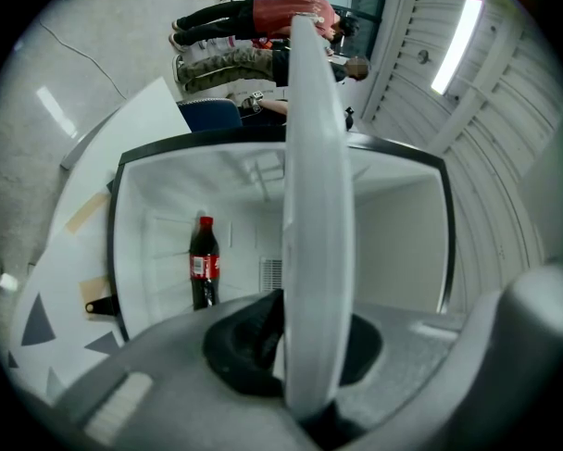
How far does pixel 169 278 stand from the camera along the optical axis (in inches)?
8.83

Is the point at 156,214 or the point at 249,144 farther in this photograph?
the point at 156,214

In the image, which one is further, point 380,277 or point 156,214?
point 380,277

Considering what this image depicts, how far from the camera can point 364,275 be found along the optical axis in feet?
0.98

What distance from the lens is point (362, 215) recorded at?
12.34 inches

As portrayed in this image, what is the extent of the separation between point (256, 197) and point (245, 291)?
0.23 m

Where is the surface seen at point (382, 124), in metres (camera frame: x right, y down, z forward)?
(2.196, -2.166, 2.218)

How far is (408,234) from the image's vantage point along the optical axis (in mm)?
182

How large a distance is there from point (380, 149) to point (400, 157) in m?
0.03

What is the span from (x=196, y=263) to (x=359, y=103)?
408.7 cm

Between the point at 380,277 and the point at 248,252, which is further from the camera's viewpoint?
the point at 248,252

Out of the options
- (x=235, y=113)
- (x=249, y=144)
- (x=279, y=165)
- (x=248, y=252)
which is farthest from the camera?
(x=235, y=113)

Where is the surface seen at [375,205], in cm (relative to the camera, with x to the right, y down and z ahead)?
(20.0, -4.2, 26.4)

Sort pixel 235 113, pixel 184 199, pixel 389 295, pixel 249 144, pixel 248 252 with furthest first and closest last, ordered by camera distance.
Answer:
pixel 235 113, pixel 248 252, pixel 184 199, pixel 389 295, pixel 249 144

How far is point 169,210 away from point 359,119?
423.3 cm

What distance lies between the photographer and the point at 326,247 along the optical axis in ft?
0.20

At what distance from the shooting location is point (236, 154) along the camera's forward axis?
145mm

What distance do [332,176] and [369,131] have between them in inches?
152.69

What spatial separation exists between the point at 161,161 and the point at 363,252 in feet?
1.38

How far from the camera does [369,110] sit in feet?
7.80

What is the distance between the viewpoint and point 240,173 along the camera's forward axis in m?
0.19

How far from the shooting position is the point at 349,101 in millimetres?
2375

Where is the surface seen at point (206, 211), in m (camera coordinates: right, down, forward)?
(-0.191, -0.035, 0.328)
